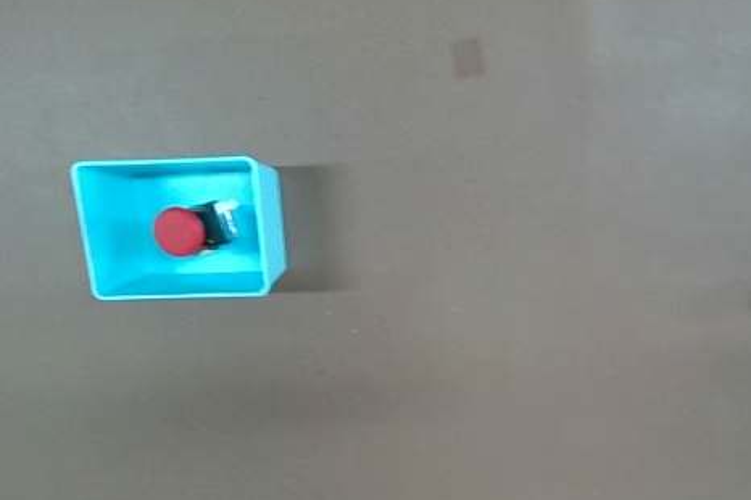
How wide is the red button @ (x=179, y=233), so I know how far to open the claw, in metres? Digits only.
0.039

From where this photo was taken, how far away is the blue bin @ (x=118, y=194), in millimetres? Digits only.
518

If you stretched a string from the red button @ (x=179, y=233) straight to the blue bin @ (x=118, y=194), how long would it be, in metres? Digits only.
0.089

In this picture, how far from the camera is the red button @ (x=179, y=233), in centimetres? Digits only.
47.9

